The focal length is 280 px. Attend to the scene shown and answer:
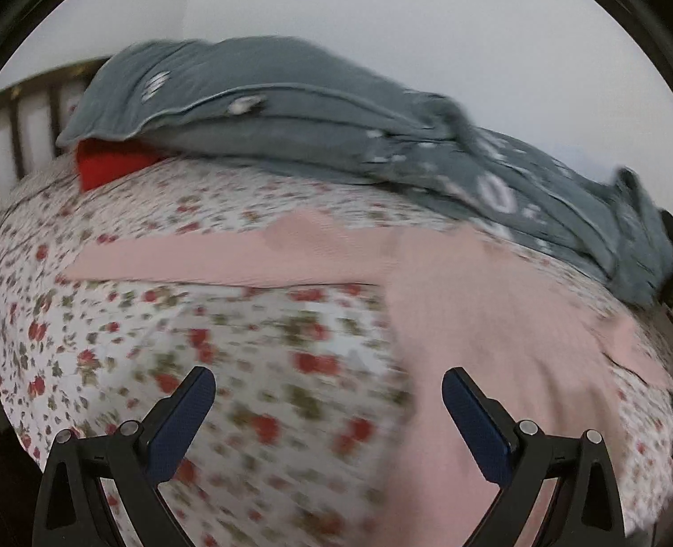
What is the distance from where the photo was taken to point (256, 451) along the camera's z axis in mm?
146

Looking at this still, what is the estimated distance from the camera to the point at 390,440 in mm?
163

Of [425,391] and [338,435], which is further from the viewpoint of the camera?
[425,391]

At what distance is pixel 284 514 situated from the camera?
4.86 inches

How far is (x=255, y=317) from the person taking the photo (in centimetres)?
23.0

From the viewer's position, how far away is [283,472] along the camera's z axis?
140mm

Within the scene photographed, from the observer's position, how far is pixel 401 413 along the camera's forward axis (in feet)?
0.592

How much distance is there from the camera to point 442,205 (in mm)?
510

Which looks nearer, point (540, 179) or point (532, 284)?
point (532, 284)

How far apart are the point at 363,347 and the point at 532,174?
0.562 metres

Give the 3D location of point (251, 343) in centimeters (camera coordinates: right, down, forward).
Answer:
(-6.7, 5.5, 20.6)

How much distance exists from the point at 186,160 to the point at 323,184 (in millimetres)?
357

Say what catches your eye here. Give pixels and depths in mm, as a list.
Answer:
- red pillow (111, 164): 438 mm

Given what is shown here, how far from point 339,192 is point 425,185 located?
0.557ft

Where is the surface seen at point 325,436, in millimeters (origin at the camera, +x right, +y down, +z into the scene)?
(-7, 108, 161)

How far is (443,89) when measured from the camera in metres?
0.631

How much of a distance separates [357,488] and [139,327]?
216mm

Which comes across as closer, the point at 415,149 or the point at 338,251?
the point at 338,251
